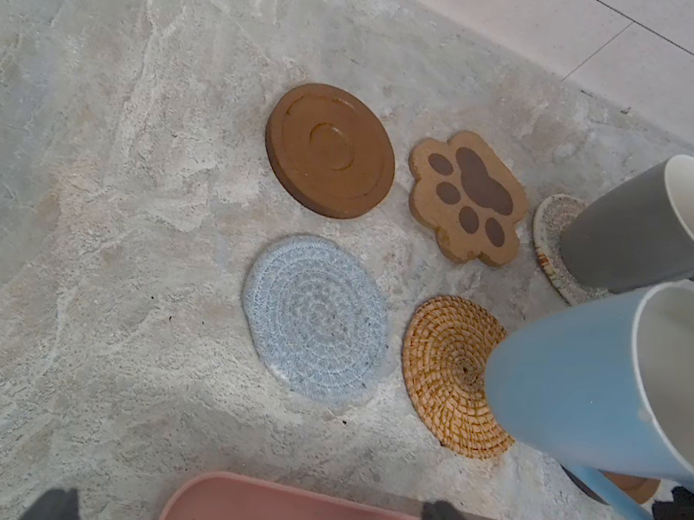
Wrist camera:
**depth check: pixel (599, 138) vs pixel (529, 246), which is farther
Return JSON.**
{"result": "pixel (599, 138)"}

**From where this photo was taken, how far away is pixel (53, 234)? Answer in meters. A rough figure will do. Return JSON.**
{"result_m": 0.29}

**Which one is less deep in the scene, pixel (183, 135) or pixel (543, 462)? Return JSON.**
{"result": "pixel (183, 135)"}

